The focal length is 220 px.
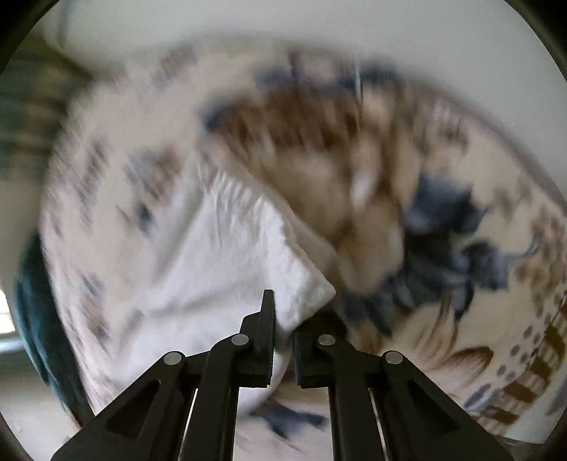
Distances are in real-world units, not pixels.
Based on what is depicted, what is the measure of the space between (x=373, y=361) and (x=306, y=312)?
0.038 metres

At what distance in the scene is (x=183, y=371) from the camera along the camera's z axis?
6.3cm

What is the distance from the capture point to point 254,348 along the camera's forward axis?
3.00 inches

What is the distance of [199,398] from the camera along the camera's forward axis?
0.048 metres

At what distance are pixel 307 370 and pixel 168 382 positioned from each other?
0.162 feet

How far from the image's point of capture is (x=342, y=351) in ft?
0.227

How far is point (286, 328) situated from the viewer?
9.1 centimetres

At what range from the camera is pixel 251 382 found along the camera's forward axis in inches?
2.63

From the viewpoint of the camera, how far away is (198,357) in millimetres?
71

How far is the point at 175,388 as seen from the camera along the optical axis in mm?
53

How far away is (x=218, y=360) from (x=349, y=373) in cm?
4.5

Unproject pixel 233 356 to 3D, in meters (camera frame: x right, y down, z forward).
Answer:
(-0.017, 0.042, 0.068)

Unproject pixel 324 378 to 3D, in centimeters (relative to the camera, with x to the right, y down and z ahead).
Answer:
(1.5, 5.0, 6.5)
